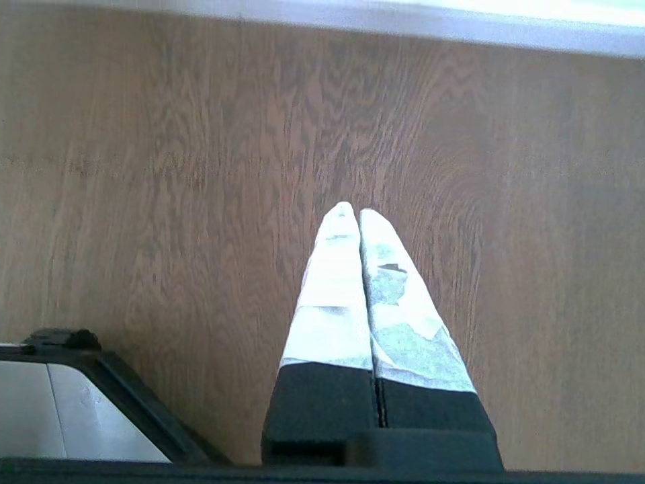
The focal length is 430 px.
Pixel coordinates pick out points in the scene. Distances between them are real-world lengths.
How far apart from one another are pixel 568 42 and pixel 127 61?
68.0cm

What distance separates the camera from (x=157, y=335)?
623 millimetres

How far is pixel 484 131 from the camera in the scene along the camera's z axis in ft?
2.197

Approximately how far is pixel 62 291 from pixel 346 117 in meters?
0.494

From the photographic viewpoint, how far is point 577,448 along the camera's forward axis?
0.630 metres

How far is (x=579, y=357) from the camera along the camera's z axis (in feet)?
2.109

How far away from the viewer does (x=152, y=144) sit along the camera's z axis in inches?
25.70

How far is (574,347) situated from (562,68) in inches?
17.00

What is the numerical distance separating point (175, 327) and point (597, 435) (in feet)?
2.086

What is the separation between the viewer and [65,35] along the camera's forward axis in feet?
2.191

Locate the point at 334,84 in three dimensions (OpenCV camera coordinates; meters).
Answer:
(0.018, -0.242, 0.669)

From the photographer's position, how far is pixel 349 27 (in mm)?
676

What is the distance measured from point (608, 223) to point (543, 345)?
212 mm

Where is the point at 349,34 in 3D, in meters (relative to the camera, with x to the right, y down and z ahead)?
(0.042, -0.324, 0.678)

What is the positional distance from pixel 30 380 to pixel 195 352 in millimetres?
265

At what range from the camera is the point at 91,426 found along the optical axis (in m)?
0.369

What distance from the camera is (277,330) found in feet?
2.066

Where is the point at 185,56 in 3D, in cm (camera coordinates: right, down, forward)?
(-21.3, -28.8, 66.8)
